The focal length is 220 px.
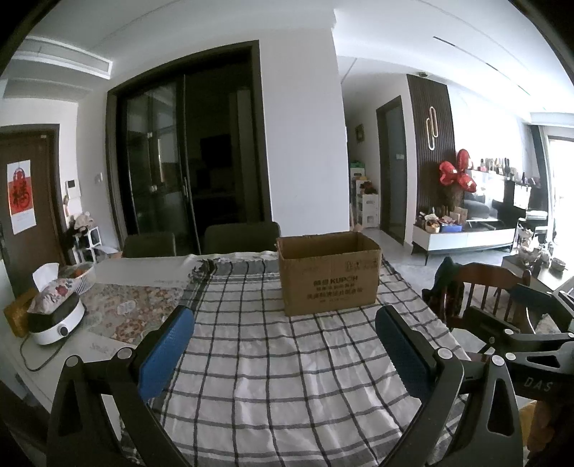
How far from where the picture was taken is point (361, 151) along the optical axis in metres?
4.000

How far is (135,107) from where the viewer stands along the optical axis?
4.631 ft

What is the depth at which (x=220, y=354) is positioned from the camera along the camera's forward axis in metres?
0.389

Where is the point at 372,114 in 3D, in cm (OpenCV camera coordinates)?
(152.3, -223.8, 312.4)

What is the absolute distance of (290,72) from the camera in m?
1.273

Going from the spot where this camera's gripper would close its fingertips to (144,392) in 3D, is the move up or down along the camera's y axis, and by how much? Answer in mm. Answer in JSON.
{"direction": "down", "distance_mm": 22}

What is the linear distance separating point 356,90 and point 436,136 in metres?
1.458

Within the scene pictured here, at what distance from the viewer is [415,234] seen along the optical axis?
2317 mm

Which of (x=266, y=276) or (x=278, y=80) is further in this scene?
(x=278, y=80)

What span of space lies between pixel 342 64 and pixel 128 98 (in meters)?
2.292

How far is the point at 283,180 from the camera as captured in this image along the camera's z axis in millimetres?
1549

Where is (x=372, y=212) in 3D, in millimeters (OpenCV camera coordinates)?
(1515, -555, 3563)

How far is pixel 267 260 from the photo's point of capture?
0.826 metres

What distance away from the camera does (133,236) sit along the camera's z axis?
982 millimetres

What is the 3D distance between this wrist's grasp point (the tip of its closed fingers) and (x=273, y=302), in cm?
44.5

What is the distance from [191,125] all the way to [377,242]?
272.6 cm

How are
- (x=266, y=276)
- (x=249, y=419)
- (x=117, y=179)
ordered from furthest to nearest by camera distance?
(x=117, y=179)
(x=266, y=276)
(x=249, y=419)

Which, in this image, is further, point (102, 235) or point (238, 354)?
point (102, 235)

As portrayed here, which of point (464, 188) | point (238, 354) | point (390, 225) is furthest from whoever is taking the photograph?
point (390, 225)

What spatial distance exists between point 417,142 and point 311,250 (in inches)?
94.77

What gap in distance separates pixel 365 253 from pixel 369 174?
12.669ft

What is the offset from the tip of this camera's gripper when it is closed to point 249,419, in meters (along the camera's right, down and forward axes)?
(-0.051, 0.224, 0.119)

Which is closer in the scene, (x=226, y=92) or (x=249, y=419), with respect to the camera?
(x=249, y=419)

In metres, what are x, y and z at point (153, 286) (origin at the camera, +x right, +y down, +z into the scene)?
(-0.464, 0.148, 0.672)

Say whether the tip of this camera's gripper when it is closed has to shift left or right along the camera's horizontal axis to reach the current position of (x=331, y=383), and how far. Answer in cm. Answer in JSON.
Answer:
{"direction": "right", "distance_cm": 7.8}

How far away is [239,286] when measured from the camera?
654mm

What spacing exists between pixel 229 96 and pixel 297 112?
621 mm
